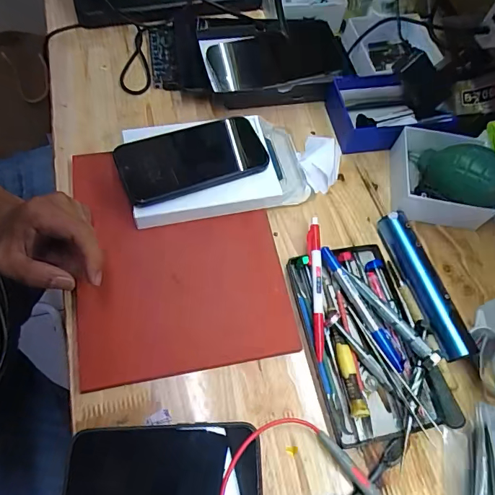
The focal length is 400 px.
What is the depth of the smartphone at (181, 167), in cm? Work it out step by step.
Edge pixels: (119, 178), (261, 141)
Actual span across the view ≈ 15.0 cm
Span in the image = √((261 - 119)² + (178 - 141)²) = 147 px
Depth = focal length × actual span / span in the image = 400 × 15.0 / 147 = 40.8 cm
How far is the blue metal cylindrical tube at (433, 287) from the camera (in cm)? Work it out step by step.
Edge pixels: (386, 215), (464, 358)
Actual span across the view ≈ 15.9 cm
Span in the image = √((464 - 386)² + (358 - 215)²) = 163 px
Depth = focal length × actual span / span in the image = 400 × 15.9 / 163 = 39.0 cm
